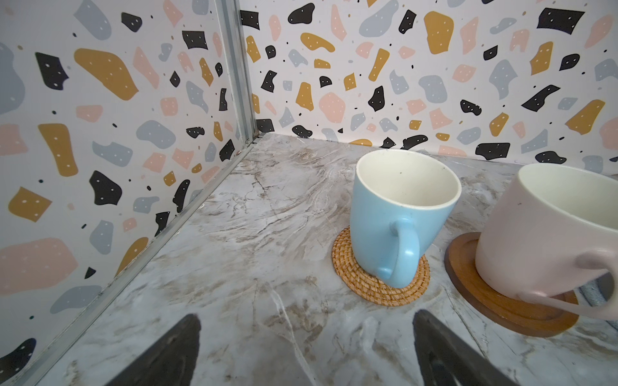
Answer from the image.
Where does the tan woven coaster at (365, 284) sit, left or right, with respect to the gripper? Return JSON.
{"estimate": "right"}
Lateral shift needed to align the end effector with the blue mug at (406, 193)? I need it in inches. Return JSON. Positive means right.
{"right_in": 4.3}
how far is the blue mug at (406, 193) in front of gripper along the direction its pointing
I need it in inches. Return JSON.
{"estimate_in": 5.7}
